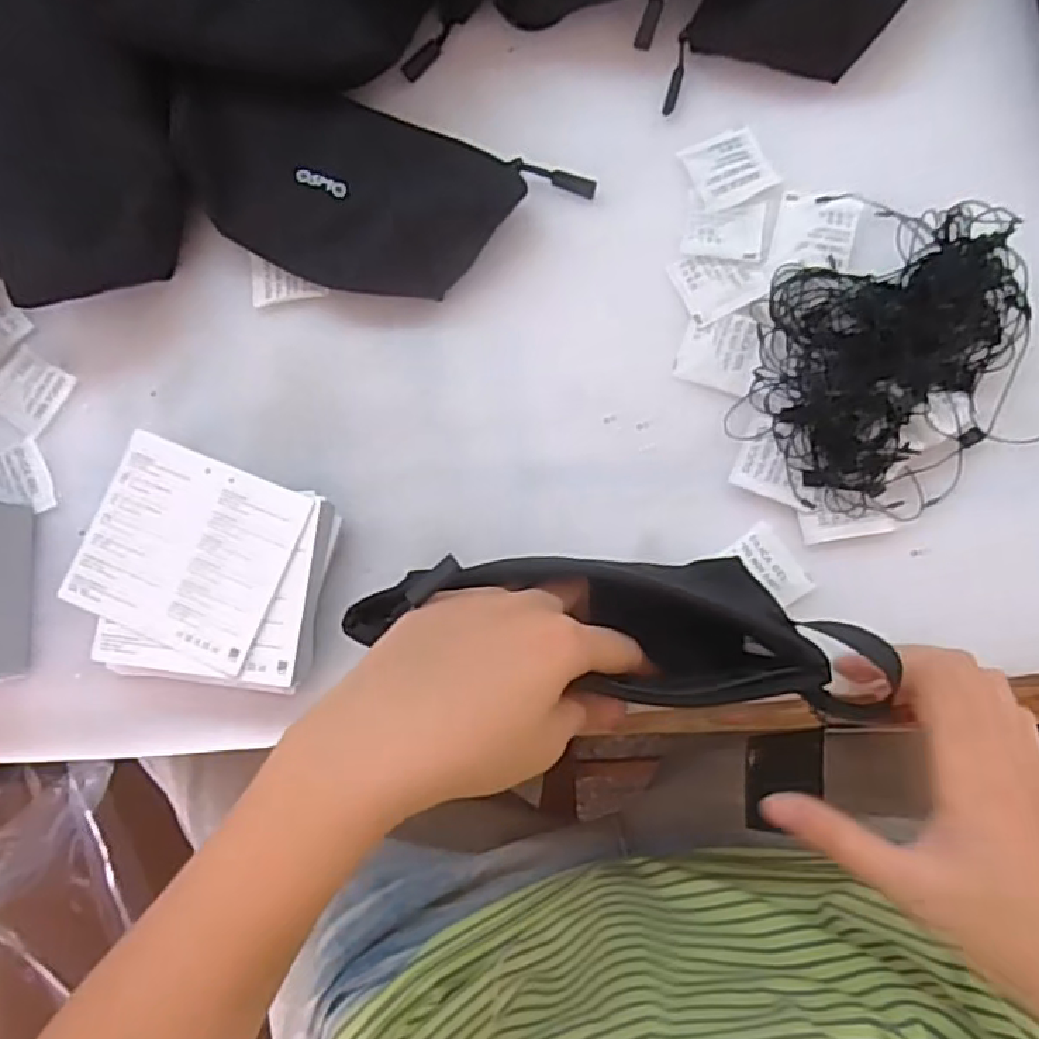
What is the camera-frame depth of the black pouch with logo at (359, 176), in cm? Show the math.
Edges: (172, 107), (593, 188)
Physical size across the view ≈ 21.4 cm
Size in the image = sqrt((593 - 172)^2 + (188 - 107)^2) = 429 px
Focal length ≈ 830 px
Depth = focal length * physical size / size in the image = 830 * 21.4 / 429 = 41.4 cm
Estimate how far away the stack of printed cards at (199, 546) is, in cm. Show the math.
Edges: (68, 569), (311, 660)
Physical size across the view ≈ 12.7 cm
Size in the image = sqrt((311 - 68)^2 + (660 - 569)^2) = 259 px
Depth = focal length * physical size / size in the image = 830 * 12.7 / 259 = 40.7 cm
